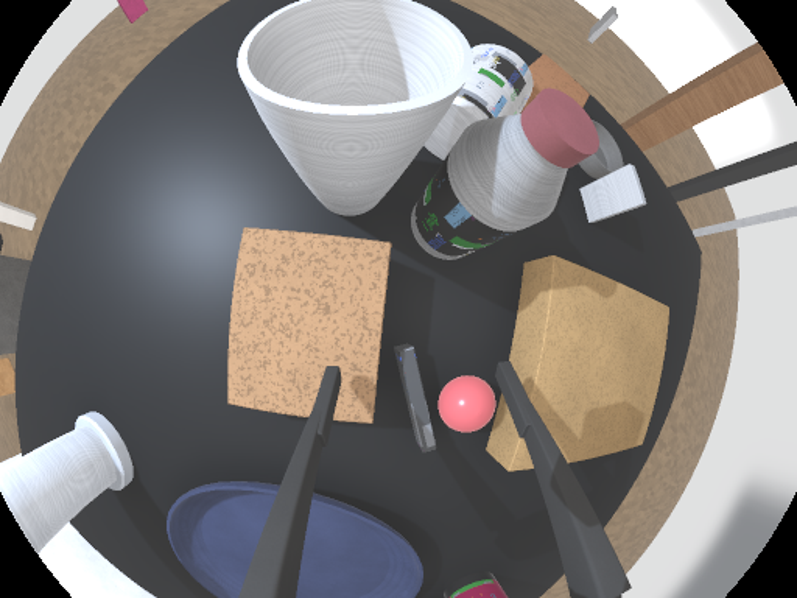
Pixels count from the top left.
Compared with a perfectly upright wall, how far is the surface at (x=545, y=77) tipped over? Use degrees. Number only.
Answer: 90
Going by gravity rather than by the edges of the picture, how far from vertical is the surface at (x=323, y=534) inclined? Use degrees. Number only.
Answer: 90
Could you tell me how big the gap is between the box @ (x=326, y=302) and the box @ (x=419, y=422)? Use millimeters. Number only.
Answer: 15
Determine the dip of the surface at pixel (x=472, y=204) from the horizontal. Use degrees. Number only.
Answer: 89
